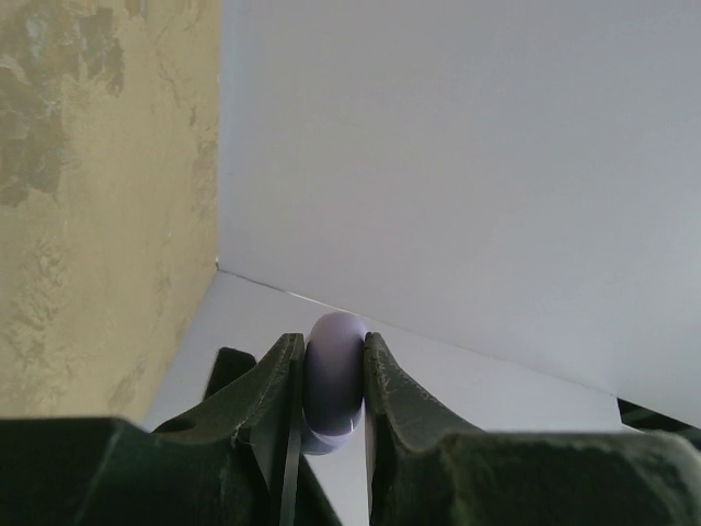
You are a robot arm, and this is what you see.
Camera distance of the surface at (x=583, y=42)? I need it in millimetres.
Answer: Maybe 420 millimetres.
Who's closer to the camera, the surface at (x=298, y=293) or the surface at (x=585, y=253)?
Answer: the surface at (x=585, y=253)
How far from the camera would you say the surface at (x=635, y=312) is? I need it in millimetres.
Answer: About 741 millimetres.
